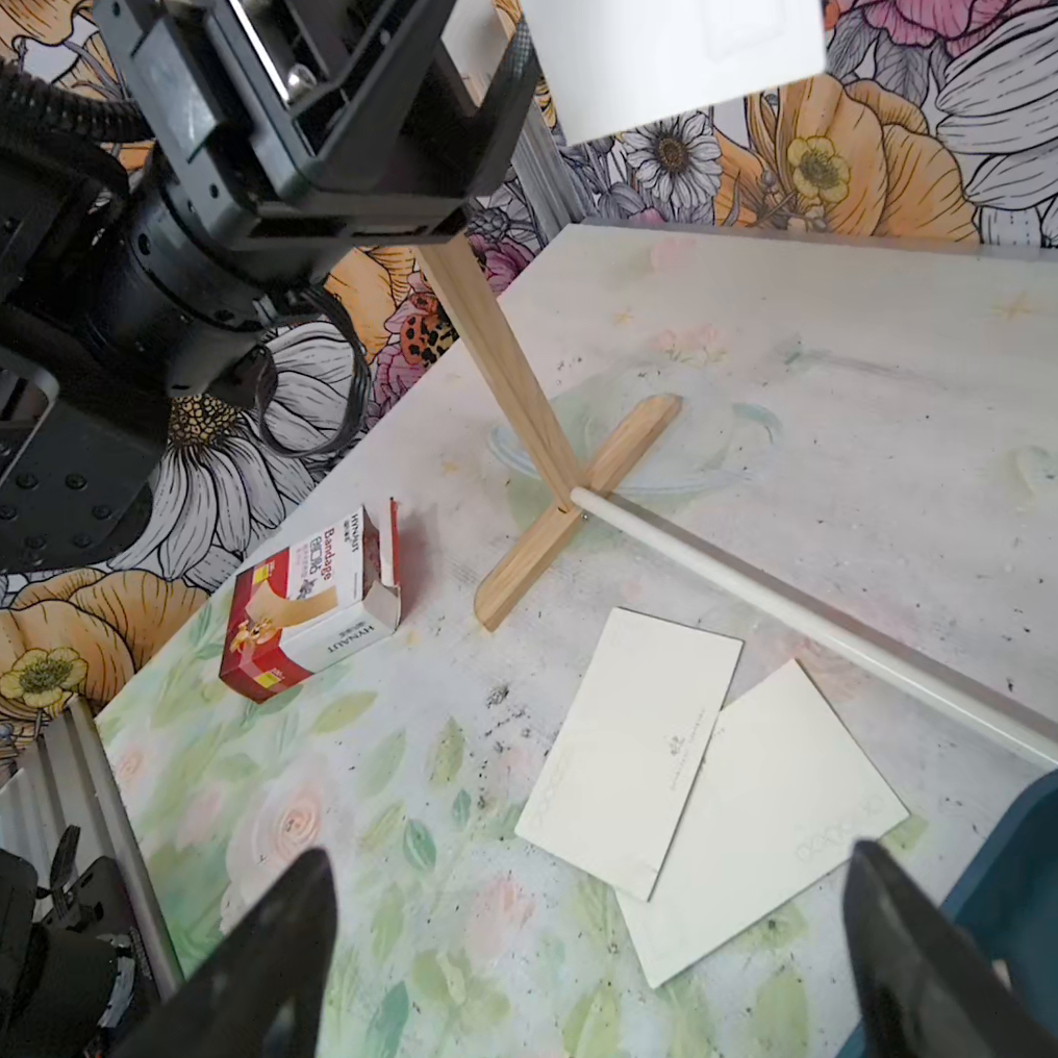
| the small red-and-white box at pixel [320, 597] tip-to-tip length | 15 cm |
